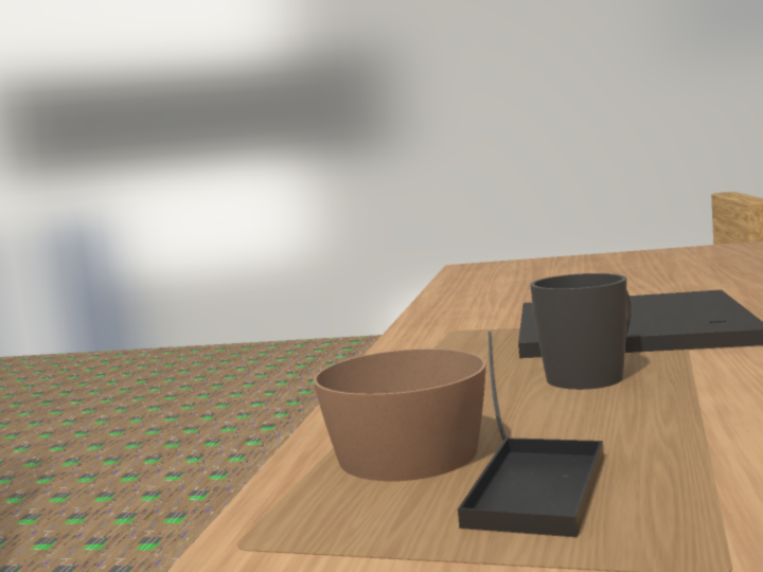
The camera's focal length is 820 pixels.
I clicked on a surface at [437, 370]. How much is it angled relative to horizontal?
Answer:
81°
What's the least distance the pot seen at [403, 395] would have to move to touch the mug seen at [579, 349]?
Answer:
10.8cm
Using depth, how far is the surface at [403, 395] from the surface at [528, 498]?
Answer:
8.9cm
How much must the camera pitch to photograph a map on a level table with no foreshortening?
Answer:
82°
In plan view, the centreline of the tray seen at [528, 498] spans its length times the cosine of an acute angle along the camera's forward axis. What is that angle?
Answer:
23°
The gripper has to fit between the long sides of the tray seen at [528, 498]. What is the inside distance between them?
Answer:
5.6cm
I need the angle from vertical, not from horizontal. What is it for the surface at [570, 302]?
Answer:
3°
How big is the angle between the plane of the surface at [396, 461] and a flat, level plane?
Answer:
78°
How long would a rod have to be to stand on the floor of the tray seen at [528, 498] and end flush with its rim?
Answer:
0.9cm
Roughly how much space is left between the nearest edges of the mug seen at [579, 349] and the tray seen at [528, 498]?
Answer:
13.9cm
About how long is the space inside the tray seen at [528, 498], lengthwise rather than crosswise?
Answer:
10.3cm
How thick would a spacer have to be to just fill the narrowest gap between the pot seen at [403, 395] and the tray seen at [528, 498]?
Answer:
1.6cm
